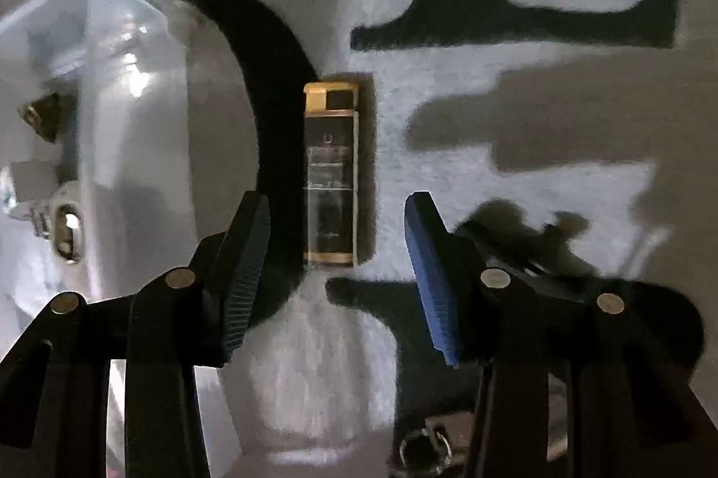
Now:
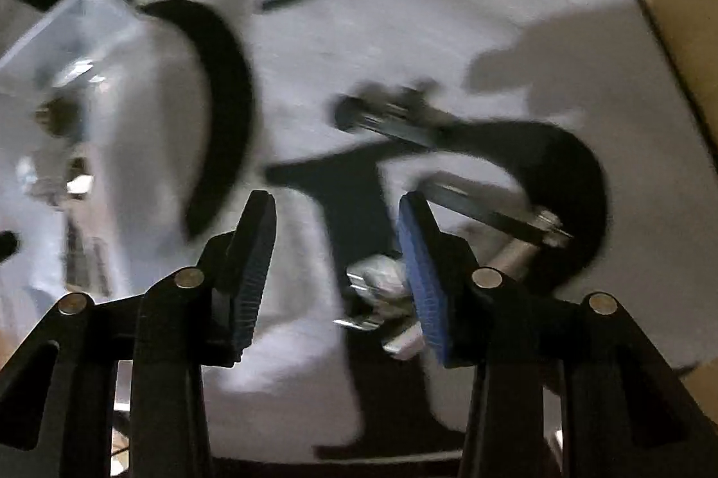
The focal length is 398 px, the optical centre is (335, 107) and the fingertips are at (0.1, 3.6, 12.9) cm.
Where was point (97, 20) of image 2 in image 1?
[110, 6]
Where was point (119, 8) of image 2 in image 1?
out of view
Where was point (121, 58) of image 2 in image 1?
[138, 59]
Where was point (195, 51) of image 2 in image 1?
[245, 74]
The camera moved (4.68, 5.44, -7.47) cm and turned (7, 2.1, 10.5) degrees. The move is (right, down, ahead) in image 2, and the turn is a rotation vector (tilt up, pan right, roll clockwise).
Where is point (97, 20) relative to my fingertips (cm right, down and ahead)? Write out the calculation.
In image 1: (110, 6)
Lens distortion: too large to triangulate
Depth ≈ 24.0 cm
Right of the camera ≈ -16.9 cm
Down from the camera ≈ -6.2 cm
From the fingertips = (right, down, depth) - fingertips = (-16.9, -6.2, 24.0) - (0.1, 3.6, 12.9) = (-17.0, -9.8, 11.1) cm
Between the fingers? no
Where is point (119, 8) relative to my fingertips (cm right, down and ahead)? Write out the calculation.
In image 1: out of view, so can't triangulate
Depth ≈ 23.9 cm
Right of the camera ≈ -14.9 cm
Down from the camera ≈ -6.8 cm
From the fingertips = (right, down, depth) - fingertips = (-14.9, -6.8, 23.9) - (0.1, 3.6, 12.9) = (-15.0, -10.4, 11.0) cm
Between the fingers? no
